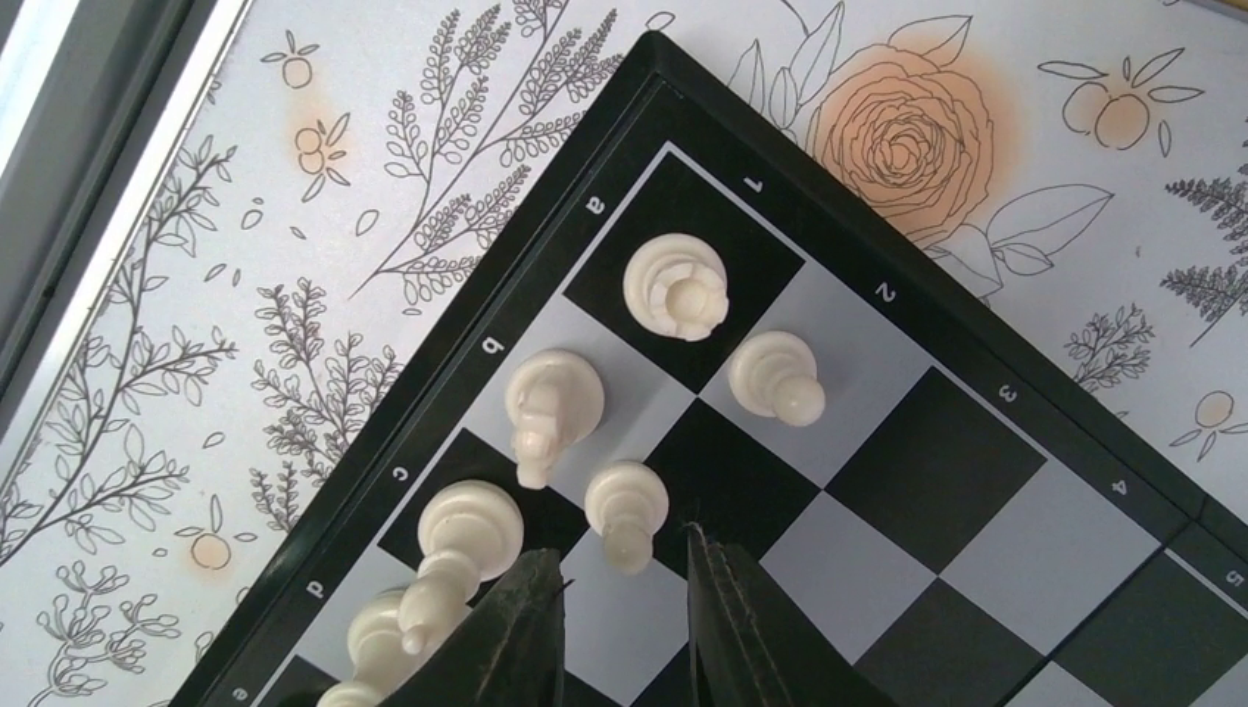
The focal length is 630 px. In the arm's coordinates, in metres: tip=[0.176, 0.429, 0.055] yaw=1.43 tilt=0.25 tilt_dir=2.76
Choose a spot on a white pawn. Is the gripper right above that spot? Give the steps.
White pawn: at (777, 391)
Where the gripper would land: (636, 546)
Error right in the image ≈ 0.022 m
Error up in the image ≈ 0.027 m
Image right, in the arm's axes = (cos(yaw), sin(yaw)) = (cos(1.43), sin(1.43)) = (0.140, 0.990)
Image up, in the arm's axes = (-sin(yaw), cos(yaw)) = (-0.990, 0.140)
Move = error right · image right + error up · image up = 0.022 · (0.140, 0.990) + 0.027 · (-0.990, 0.140) = (-0.024, 0.026) m
New position = tip + move = (0.176, 0.429) + (-0.024, 0.026) = (0.152, 0.455) m
Length of the move = √((-0.024)² + 0.026²) = 0.035 m
Lined up (within 0.02 m)? 0.035 ≥ 0.02, so no
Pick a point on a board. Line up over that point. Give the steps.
Board: at (1002, 556)
Where the gripper would land: (636, 546)
Error right in the image ≈ 0.075 m
Error up in the image ≈ -0.014 m
Image right, in the arm's axes = (cos(yaw), sin(yaw)) = (cos(1.43), sin(1.43)) = (0.140, 0.990)
Image up, in the arm's axes = (-sin(yaw), cos(yaw)) = (-0.990, 0.140)
Move = error right · image right + error up · image up = 0.075 · (0.140, 0.990) + (-0.014) · (-0.990, 0.140) = (0.024, 0.072) m
New position = tip + move = (0.176, 0.429) + (0.024, 0.072) = (0.200, 0.501) m
Length of the move = √(0.024² + 0.072²) = 0.076 m
Lined up to begin with (within 0.02 m)? 0.076 ≥ 0.02, so no
